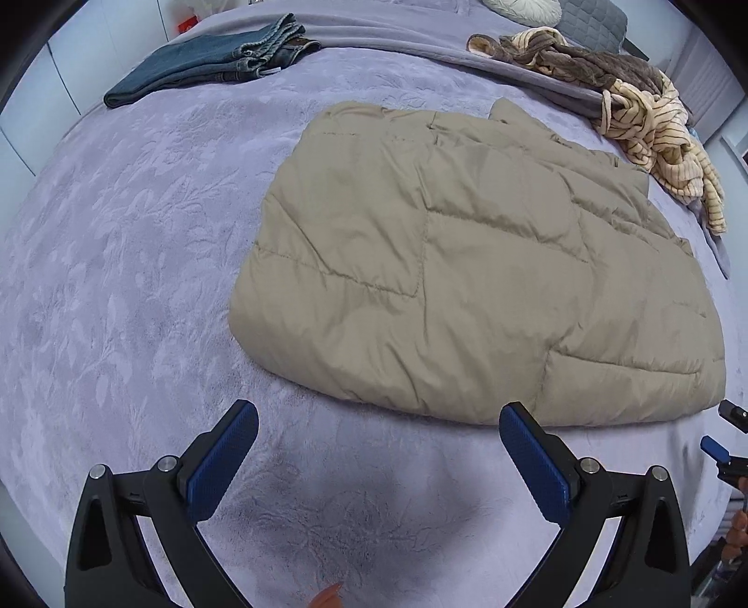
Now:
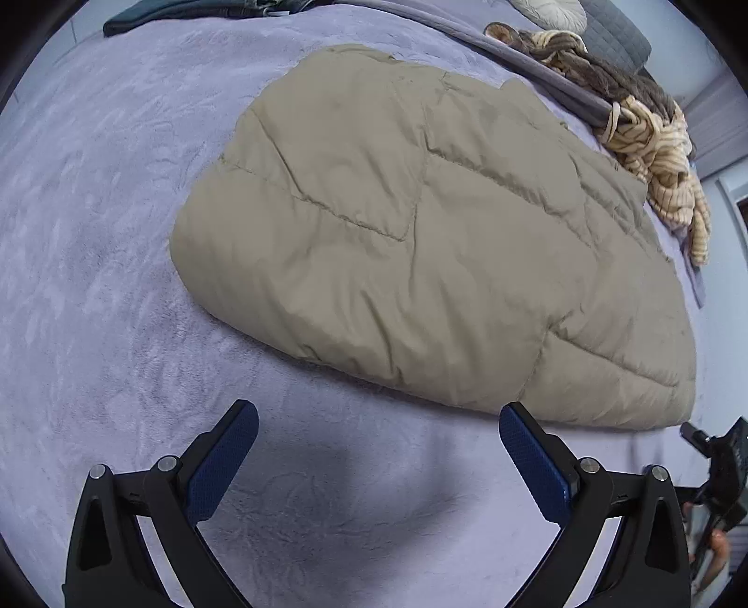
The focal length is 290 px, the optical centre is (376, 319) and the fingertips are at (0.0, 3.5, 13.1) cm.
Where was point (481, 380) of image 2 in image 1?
[493, 401]
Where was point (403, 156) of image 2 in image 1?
[406, 220]
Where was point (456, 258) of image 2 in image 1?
[460, 304]
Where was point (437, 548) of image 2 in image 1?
[477, 548]
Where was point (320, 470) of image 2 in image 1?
[370, 486]
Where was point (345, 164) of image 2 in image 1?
[359, 236]
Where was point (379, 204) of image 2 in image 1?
[392, 268]
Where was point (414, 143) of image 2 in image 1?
[414, 206]
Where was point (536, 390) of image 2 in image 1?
[547, 402]
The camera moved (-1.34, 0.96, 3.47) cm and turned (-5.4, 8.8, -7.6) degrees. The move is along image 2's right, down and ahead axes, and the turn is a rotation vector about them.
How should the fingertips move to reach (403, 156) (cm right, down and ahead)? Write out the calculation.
Match in image 1: (406, 220)
Lens distortion: too large to triangulate
Depth by eye ≈ 14.6 cm
Right of the camera ≈ 1.5 cm
Down from the camera ≈ -9.3 cm
Offset = (right, down, depth) - fingertips = (1.5, -9.3, 14.6) - (0.0, 3.5, 13.1) = (1.5, -12.8, 1.5) cm
Between the fingers? no
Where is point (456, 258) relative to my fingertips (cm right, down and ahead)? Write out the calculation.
Match in image 1: (460, 304)
Lens distortion: small
With the camera's turn undone = (460, 304) rotated by (5.4, -8.8, 7.6) degrees = (417, 285)
Shift in x = 417 - 456 = -39 px
Pixels from centre = 417 - 376 = 41 px
Depth = (focal length × move right - pixels from centre × move ahead) / shift = (290 × (-1.34) - 41 × 3.47) / (-39) = (-388.6 - 142.27) / (-39) = -530.87 / (-39) = 13.6 cm
Right of the camera ≈ 3.9 cm
Down from the camera ≈ -3.0 cm
Offset = (right, down, depth) - fingertips = (3.9, -3.0, 13.6) - (0.0, 3.5, 13.1) = (3.9, -6.5, 0.5) cm
Between the fingers? no
